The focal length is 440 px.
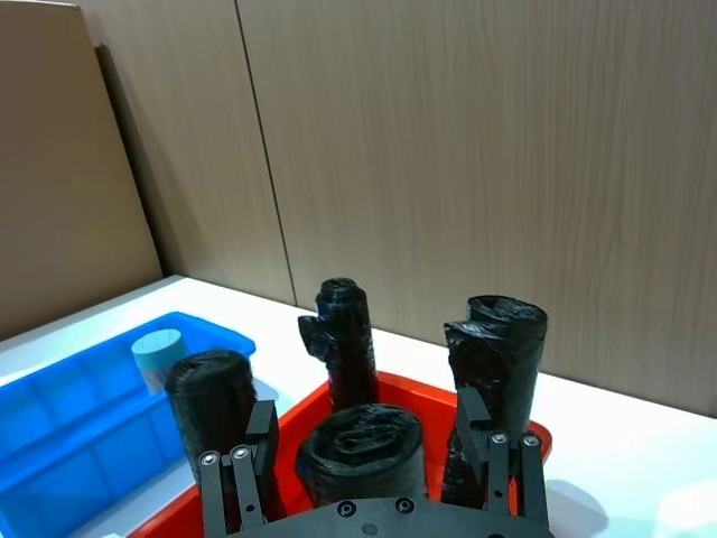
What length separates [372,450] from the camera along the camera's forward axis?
0.166 meters

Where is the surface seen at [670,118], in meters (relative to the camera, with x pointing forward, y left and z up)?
(0.318, -0.229, 0.110)

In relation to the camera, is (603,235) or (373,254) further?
(373,254)

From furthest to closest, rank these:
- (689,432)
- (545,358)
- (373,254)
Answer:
(373,254)
(545,358)
(689,432)

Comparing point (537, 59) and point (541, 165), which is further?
point (541, 165)

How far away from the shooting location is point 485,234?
0.449 meters

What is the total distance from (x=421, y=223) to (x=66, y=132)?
2.227 feet

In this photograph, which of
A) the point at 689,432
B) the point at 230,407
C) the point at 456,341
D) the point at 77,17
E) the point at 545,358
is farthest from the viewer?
the point at 77,17

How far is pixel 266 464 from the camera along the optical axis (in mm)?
138

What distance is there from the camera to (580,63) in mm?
343

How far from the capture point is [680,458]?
1.104 ft

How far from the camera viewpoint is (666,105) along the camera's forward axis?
12.51 inches

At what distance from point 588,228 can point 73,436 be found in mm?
557

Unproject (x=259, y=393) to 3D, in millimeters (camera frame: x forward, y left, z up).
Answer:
(496, 109, -140)

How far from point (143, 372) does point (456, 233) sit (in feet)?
1.169

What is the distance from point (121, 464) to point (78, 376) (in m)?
0.164

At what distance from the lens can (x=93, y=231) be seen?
0.831 m

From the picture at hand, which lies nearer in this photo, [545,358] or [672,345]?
[672,345]

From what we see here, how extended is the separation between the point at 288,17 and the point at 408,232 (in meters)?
0.292

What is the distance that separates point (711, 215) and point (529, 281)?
15.5 cm

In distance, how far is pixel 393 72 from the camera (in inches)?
17.91

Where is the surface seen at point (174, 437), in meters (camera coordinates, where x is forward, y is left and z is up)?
(0.401, 0.167, -0.154)

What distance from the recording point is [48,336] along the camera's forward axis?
730mm
